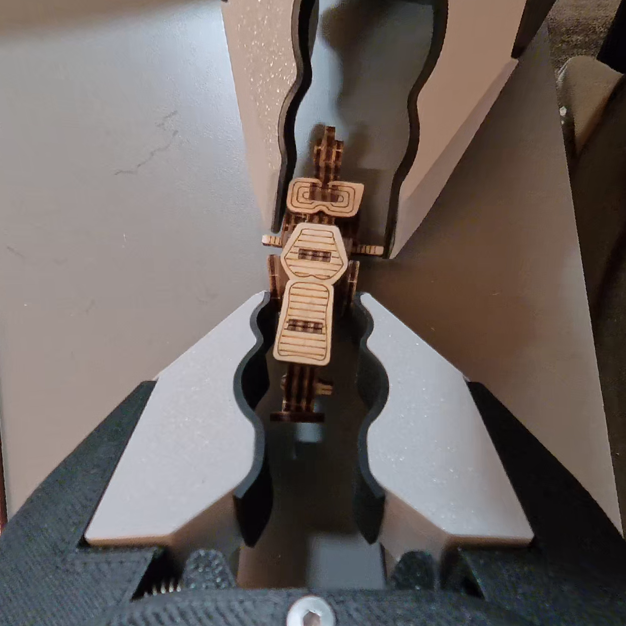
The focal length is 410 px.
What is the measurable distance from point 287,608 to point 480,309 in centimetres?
12.9

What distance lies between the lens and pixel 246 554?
0.130 meters

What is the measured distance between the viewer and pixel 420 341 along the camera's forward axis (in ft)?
0.358

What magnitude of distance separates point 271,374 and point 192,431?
0.221 ft

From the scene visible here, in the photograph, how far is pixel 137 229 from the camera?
0.167m

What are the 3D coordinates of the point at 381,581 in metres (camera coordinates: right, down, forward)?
(0.023, 0.089, 0.126)

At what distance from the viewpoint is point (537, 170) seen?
0.168 meters

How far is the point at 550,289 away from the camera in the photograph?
15.4 cm

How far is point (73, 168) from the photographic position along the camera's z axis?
0.576 feet

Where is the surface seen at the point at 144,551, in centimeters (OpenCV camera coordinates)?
(-2.5, 3.7, 6.0)

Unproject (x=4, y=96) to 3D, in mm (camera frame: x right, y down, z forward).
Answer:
(-132, -91, 187)

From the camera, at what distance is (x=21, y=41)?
0.639 feet

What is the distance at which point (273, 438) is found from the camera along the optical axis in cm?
14.1

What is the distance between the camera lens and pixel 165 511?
0.065 metres
